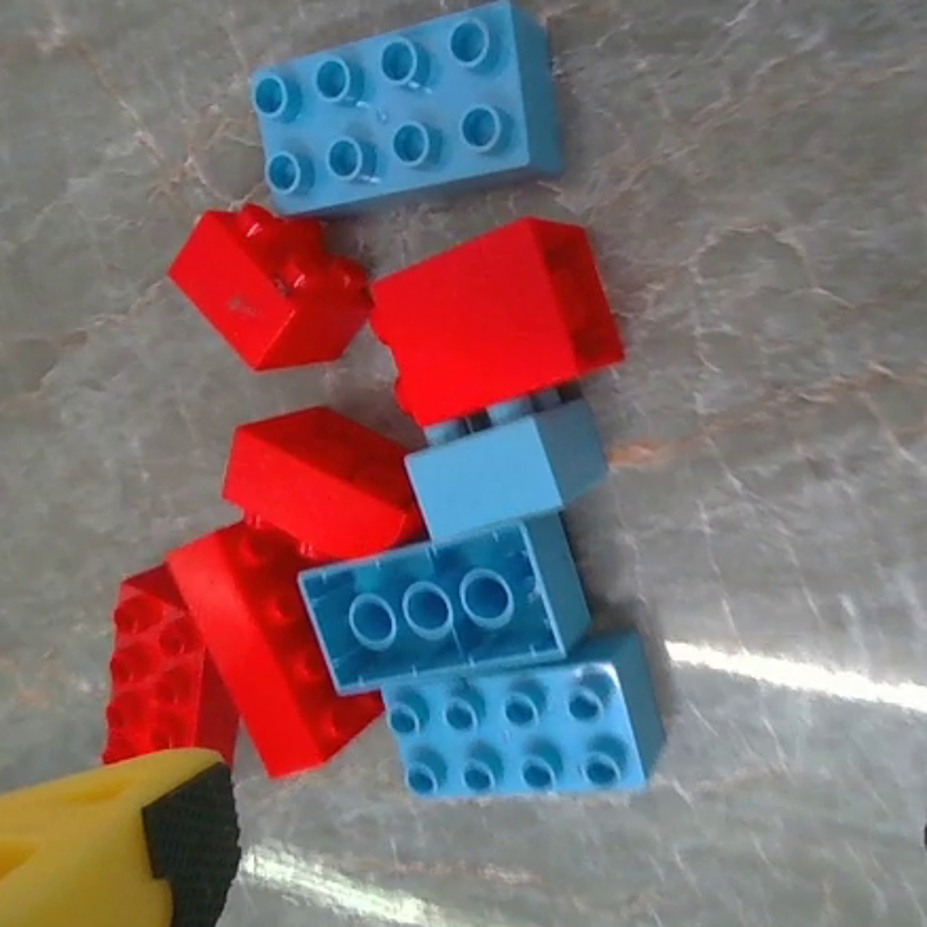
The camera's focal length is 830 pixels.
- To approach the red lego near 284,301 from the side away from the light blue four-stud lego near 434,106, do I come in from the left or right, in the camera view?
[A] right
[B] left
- B
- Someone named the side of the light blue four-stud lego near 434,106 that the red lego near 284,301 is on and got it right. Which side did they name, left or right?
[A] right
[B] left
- B
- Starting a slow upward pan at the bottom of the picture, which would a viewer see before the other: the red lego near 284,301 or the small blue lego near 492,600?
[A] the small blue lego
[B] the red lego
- A
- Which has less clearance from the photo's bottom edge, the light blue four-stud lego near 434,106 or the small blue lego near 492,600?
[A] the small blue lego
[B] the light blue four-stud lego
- A
